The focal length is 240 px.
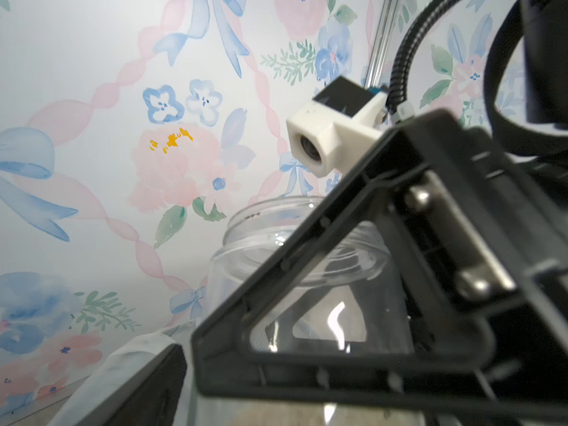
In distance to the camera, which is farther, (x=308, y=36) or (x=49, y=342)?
(x=308, y=36)

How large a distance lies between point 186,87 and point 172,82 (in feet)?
0.073

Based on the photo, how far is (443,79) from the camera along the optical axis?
1.977 feet

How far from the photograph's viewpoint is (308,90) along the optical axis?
0.605 meters

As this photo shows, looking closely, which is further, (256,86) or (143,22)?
(256,86)

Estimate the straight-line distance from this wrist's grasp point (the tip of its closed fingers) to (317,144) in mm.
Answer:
94

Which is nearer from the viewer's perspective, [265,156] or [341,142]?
[341,142]

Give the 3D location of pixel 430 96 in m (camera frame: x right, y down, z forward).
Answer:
(0.403, -0.298, 0.629)

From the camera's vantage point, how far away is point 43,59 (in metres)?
0.317

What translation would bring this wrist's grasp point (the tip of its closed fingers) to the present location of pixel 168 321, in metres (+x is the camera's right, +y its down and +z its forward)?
(-0.262, 0.175, 0.454)

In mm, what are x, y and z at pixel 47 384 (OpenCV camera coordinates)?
(-402, 275, 428)

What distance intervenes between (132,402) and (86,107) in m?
0.416

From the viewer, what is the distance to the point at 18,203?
0.341 m

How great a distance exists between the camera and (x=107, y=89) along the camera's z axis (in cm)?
36.3

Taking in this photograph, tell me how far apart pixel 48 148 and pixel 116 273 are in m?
0.213

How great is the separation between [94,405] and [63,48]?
0.385m

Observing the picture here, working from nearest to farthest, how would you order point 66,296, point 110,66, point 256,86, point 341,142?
point 341,142 < point 110,66 < point 66,296 < point 256,86

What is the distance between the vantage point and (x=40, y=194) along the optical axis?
352 mm

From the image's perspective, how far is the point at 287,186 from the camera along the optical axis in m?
0.669

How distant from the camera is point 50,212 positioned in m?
0.365

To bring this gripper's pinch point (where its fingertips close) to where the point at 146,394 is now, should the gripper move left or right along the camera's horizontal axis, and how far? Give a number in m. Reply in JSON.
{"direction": "left", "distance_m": 0.046}

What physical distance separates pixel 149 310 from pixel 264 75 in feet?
1.709

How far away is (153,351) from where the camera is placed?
0.208m

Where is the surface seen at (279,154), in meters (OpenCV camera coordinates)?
(-0.010, -0.138, 0.610)

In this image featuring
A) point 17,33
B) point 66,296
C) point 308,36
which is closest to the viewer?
point 17,33

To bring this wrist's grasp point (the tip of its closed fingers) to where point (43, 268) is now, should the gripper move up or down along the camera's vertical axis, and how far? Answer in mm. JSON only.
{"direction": "down", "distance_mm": 26}

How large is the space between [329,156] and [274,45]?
1.581ft
